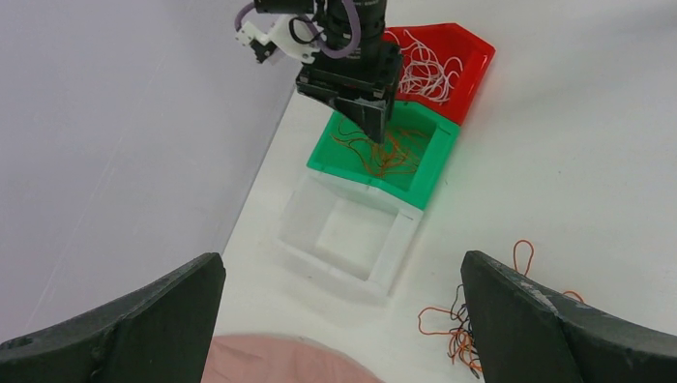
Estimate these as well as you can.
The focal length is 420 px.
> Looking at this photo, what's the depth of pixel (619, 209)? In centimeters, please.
roughly 42cm
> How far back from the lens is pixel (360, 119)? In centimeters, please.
roughly 48cm
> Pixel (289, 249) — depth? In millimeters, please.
roughly 564mm
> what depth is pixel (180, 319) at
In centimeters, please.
roughly 11cm
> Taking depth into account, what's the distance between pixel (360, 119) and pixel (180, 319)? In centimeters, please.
roughly 39cm
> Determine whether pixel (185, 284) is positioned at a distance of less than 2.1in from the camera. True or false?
false
